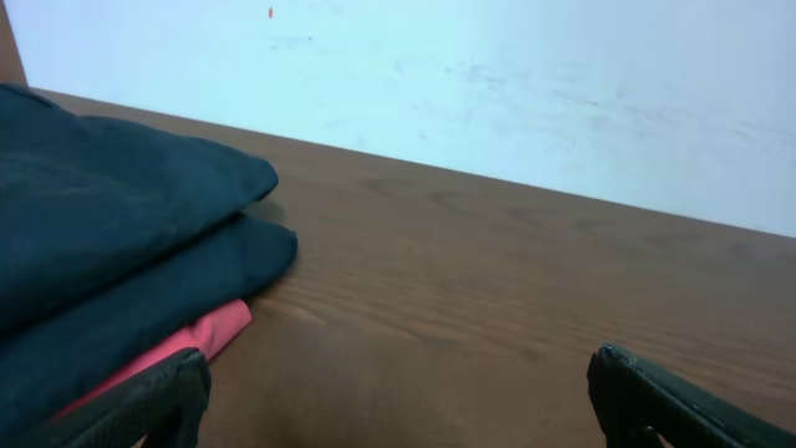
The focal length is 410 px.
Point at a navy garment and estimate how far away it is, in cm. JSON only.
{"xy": [62, 355], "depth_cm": 19.2}
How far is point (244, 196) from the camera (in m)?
0.318
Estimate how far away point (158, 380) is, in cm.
7.5
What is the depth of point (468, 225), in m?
0.491
